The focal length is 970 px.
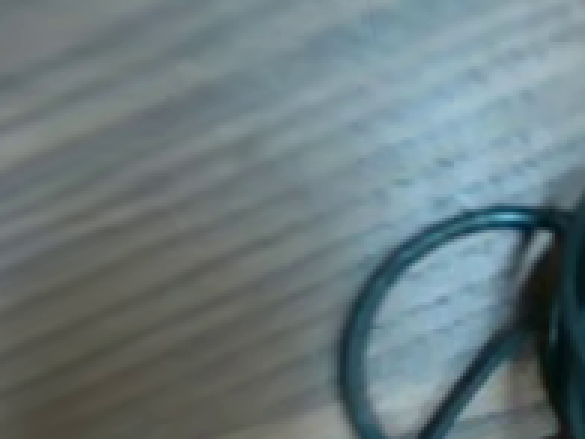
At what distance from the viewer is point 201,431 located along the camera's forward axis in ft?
0.72

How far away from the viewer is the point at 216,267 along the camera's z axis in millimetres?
219

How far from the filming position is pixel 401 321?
21.8cm

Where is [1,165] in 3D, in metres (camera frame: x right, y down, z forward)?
(-0.057, -0.011, 0.221)

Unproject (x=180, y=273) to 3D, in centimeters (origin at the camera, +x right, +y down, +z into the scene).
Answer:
(-2.2, 1.1, 21.9)

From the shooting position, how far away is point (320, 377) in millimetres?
218

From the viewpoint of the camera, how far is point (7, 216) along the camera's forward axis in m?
0.22

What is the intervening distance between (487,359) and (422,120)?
5.6 centimetres

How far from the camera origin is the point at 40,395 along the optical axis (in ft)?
0.72

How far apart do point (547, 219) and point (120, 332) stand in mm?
95

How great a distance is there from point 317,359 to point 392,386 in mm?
17

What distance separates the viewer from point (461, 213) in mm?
218

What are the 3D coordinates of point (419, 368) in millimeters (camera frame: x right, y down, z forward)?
(28, 33, 217)

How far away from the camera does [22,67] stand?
222 mm

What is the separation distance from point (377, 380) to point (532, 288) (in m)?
0.04

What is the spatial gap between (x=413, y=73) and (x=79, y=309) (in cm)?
8.6

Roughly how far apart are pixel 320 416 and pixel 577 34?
10.5cm

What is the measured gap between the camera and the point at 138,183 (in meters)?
0.22
